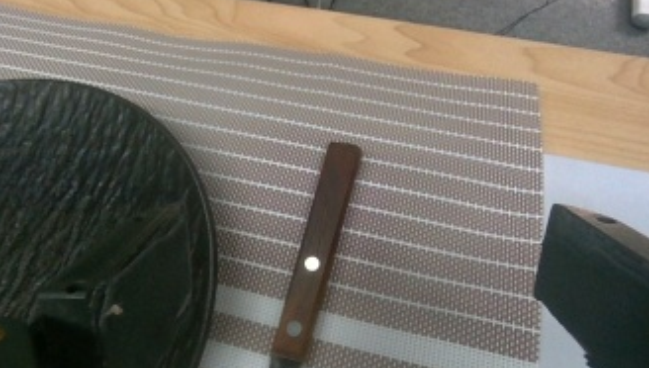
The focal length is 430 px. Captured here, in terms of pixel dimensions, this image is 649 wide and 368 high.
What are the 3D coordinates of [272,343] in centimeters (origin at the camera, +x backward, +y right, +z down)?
(-16.9, -2.1, 6.4)

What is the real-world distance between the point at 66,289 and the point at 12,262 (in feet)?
0.50

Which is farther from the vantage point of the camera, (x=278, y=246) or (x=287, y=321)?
(x=278, y=246)

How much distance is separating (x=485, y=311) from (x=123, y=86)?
0.22 m

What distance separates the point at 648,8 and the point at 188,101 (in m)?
1.30

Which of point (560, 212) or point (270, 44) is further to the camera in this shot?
point (270, 44)

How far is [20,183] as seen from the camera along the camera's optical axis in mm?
194

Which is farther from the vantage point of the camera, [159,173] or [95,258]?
[159,173]

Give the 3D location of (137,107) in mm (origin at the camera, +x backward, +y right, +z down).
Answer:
(-199, -86, -35)

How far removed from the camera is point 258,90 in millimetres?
241

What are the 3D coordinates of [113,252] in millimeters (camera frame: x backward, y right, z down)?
(-71, -35, 12)

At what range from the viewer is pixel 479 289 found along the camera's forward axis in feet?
0.58

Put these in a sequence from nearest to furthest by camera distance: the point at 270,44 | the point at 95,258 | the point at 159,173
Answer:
the point at 95,258, the point at 159,173, the point at 270,44

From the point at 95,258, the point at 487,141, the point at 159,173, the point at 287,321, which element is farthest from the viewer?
the point at 487,141

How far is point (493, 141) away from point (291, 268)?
118mm

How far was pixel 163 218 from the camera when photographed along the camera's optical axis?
8.4cm

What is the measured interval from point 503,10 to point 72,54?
46.17 inches

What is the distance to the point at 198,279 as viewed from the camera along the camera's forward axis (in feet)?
0.53

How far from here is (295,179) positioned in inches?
8.15

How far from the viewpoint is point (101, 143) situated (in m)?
0.20

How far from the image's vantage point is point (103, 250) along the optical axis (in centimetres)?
7.2

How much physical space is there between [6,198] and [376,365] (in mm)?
178

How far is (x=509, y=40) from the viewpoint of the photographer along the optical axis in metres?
0.27
